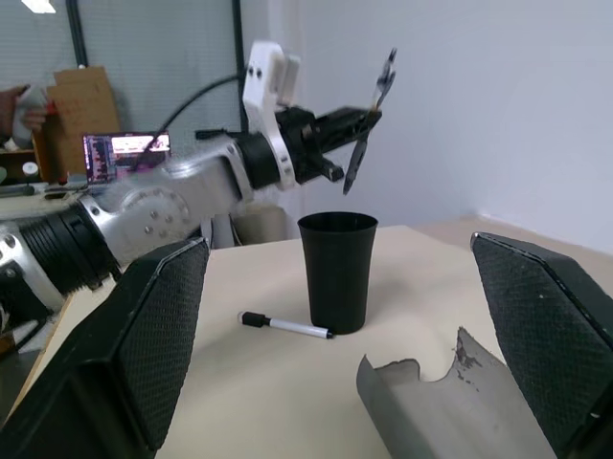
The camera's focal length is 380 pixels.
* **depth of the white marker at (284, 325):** 39 cm
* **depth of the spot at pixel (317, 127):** 31 cm
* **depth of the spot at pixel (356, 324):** 39 cm
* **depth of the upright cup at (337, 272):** 37 cm
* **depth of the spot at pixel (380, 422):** 26 cm
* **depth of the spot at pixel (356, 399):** 29 cm
